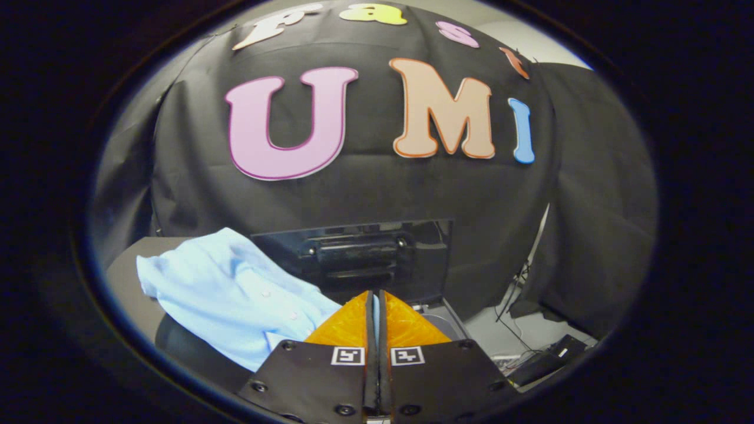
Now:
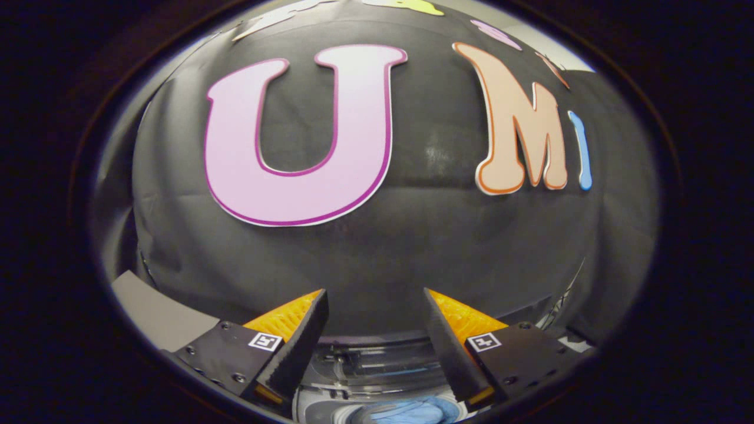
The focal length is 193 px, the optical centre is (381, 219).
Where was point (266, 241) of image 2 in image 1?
[270, 190]
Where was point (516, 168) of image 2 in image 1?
[429, 141]
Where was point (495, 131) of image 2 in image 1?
[409, 118]
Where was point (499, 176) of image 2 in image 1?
[412, 146]
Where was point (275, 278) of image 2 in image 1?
[274, 217]
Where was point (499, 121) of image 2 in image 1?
[414, 111]
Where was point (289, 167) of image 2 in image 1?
[287, 145]
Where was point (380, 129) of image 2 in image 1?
[338, 123]
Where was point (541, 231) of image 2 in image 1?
[467, 188]
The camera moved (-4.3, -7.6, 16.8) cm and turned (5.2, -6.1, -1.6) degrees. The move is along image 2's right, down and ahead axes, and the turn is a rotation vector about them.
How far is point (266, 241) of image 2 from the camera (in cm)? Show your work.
Same point in image 1: (270, 190)
Lens distortion: too large to triangulate
Estimated depth ≈ 22.5 cm
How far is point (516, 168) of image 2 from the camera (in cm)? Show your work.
Same point in image 1: (429, 141)
Lens distortion: too large to triangulate
Estimated depth ≈ 22.4 cm
